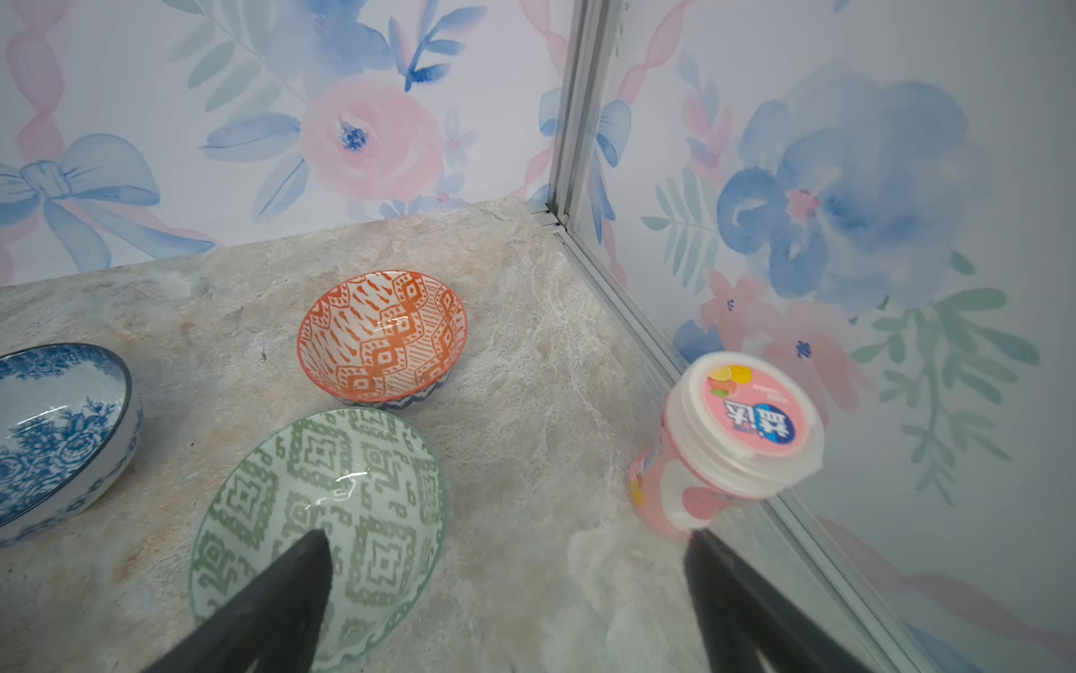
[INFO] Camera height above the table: 260 mm
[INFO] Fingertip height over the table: 156 mm
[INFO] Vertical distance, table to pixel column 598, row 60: 146 mm
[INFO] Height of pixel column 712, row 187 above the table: 106 mm
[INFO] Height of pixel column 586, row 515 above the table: 0 mm
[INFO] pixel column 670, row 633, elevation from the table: 0 mm
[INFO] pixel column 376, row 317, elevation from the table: 25 mm
